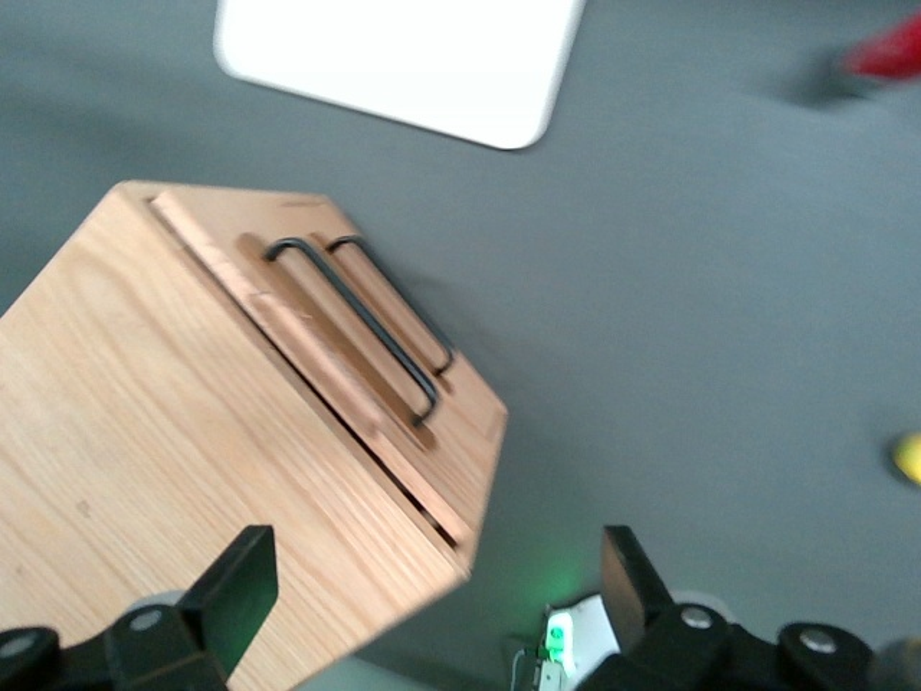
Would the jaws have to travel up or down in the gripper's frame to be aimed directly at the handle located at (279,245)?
up
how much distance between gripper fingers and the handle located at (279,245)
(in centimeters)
31.2
